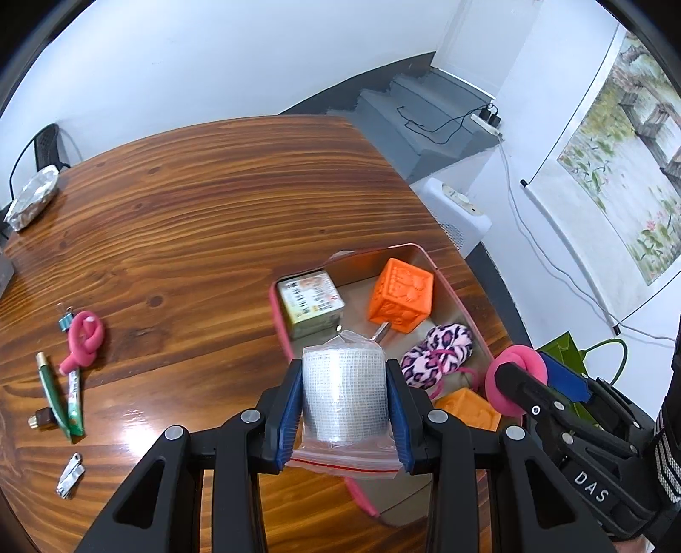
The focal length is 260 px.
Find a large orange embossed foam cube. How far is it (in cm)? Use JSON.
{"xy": [400, 302], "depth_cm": 24.8}
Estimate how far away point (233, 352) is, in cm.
24.1
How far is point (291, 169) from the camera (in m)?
0.41
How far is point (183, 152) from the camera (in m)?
0.40
